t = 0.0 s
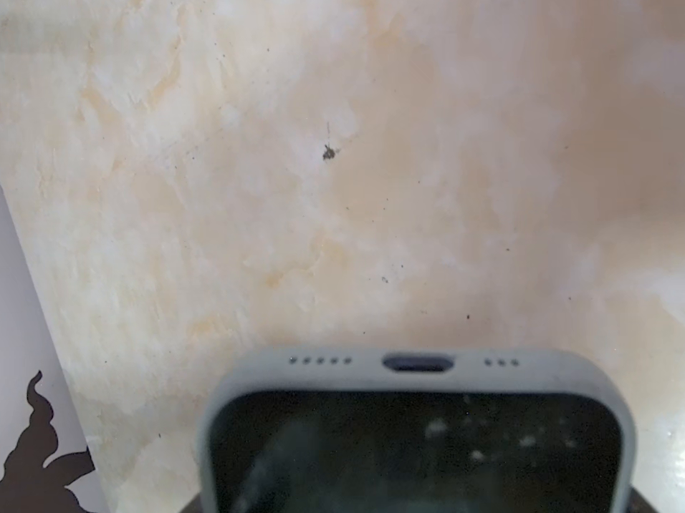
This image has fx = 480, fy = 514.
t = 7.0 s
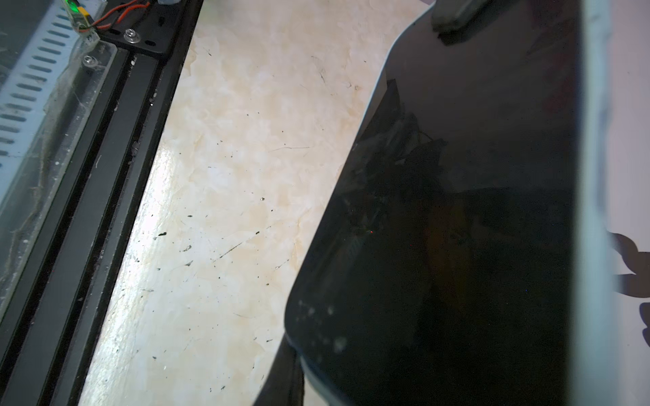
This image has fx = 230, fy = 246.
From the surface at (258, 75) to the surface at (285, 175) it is 5.5 in.
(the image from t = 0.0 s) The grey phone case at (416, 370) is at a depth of 3.0 in.
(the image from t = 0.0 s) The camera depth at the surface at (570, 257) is 6.0 in.
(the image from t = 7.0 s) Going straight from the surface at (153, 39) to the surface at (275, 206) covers 9.1 in.
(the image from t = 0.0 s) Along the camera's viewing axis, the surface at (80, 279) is 19.6 in out.
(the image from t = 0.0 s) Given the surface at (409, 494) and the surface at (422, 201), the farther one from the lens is the surface at (422, 201).
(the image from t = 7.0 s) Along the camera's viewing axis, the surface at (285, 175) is 11.3 in out.
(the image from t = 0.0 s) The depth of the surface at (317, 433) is 3.1 in.
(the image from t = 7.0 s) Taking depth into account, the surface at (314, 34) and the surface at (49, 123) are 13.6 in apart.
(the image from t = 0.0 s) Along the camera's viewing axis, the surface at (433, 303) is 7.8 in out.
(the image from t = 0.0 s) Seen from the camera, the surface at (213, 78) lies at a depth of 10.6 in.
